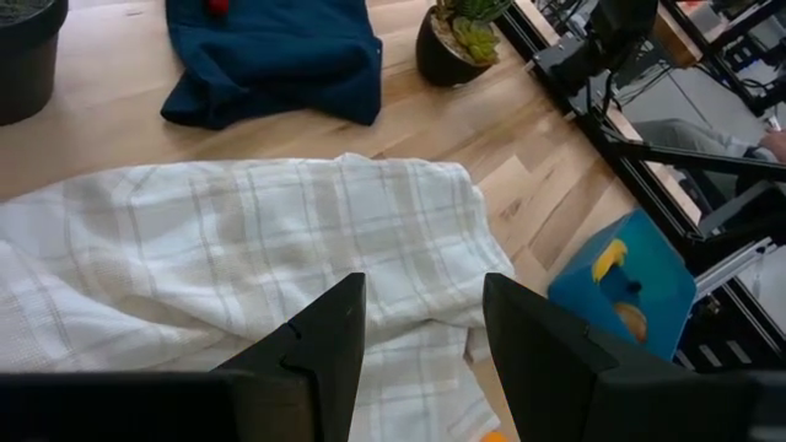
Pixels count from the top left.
so is the checked cloth at pixel (x=165, y=258) left of the tool tip or what
yes

so is the navy cloth at pixel (x=283, y=57) left of the tool tip or what
yes

What is the vertical displacement of the navy cloth at pixel (x=283, y=57) from the gripper axis in the tool frame?
up by 75 mm

Report the distance the checked cloth at pixel (x=165, y=258) lies ahead of the fingertips along the gripper's heading.
133 mm

